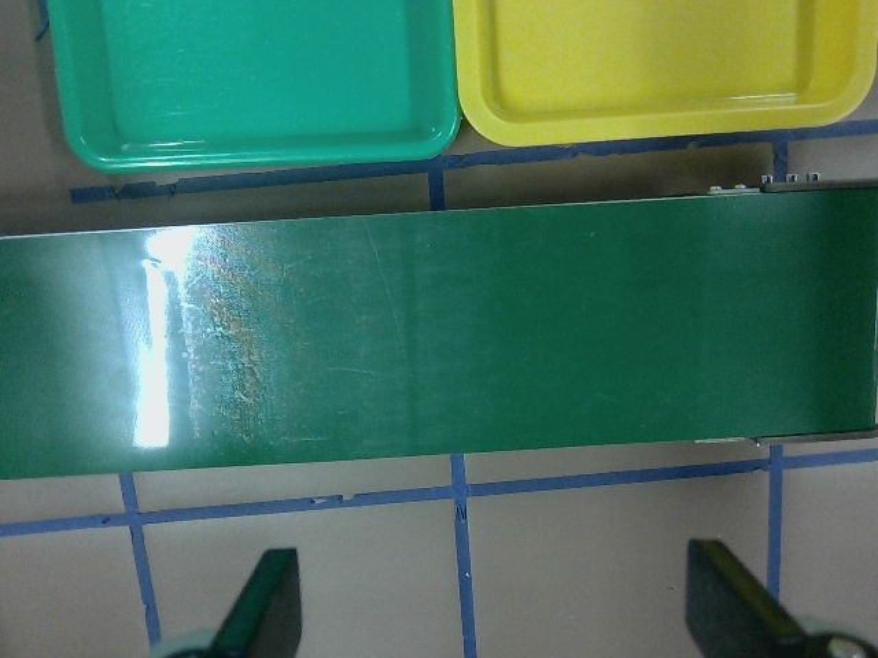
For the tool to point directly at the green tray seen at 181,82, does it move up or down in the camera picture?
1) up
2) down
1) up
Is the green tray seen at 181,82 left or right of the gripper, and by how much?
1) 0.185 m to the right
2) 0.185 m to the left
2) 0.185 m to the left
How far is the green tray seen at 181,82 in front of your fingers, counting only the gripper's forward direction?
1) 0.278 m
2) 0.400 m
3) 0.576 m
4) 0.193 m
1) 0.278 m
